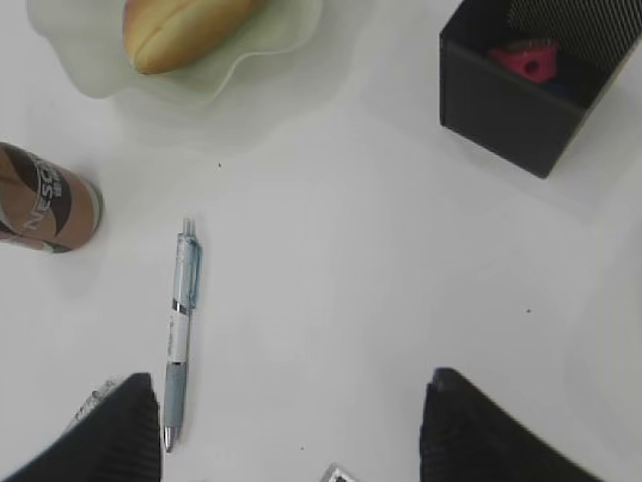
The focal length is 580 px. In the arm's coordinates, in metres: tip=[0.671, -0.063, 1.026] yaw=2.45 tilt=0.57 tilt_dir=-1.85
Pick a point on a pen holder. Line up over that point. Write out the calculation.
Pen holder: at (525, 120)
Spot straight below the gripper: (378, 341)
Error right in the image ≈ 0.075 m
Error up in the image ≈ 0.107 m
Image right, in the arm's axes = (cos(yaw), sin(yaw)) = (cos(2.45), sin(2.45)) = (-0.770, 0.638)
Image up, in the arm's axes = (-sin(yaw), cos(yaw)) = (-0.638, -0.770)
Move = error right * image right + error up * image up = 0.075 * (-0.770, 0.638) + 0.107 * (-0.638, -0.770) = (-0.126, -0.035) m
Goal = tip + move = (0.671, -0.063) + (-0.126, -0.035) = (0.545, -0.098) m
Distance to move = sqrt((-0.126)^2 + (-0.035)^2) = 0.131 m
Lined up before moving (within 0.02 m)? 0.131 >= 0.02, so no
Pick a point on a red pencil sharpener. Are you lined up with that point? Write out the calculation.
Red pencil sharpener: at (531, 59)
Spot straight below the gripper: (378, 341)
Error right in the image ≈ 0.083 m
Error up in the image ≈ 0.148 m
Image right, in the arm's axes = (cos(yaw), sin(yaw)) = (cos(2.45), sin(2.45)) = (-0.770, 0.638)
Image up, in the arm's axes = (-sin(yaw), cos(yaw)) = (-0.638, -0.770)
Move = error right * image right + error up * image up = 0.083 * (-0.770, 0.638) + 0.148 * (-0.638, -0.770) = (-0.158, -0.061) m
Goal = tip + move = (0.671, -0.063) + (-0.158, -0.061) = (0.513, -0.124) m
Distance to move = sqrt((-0.158)^2 + (-0.061)^2) = 0.169 m
Lined up (within 0.02 m)? 0.169 >= 0.02, so no
